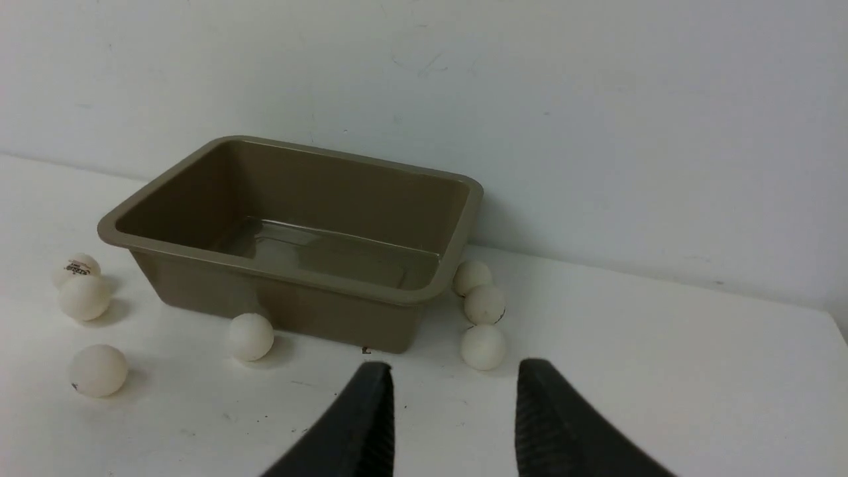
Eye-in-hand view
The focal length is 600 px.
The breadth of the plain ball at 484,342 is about four centimetres.
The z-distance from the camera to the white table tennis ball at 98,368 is forty-six centimetres.
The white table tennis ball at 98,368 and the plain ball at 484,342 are thirty centimetres apart.
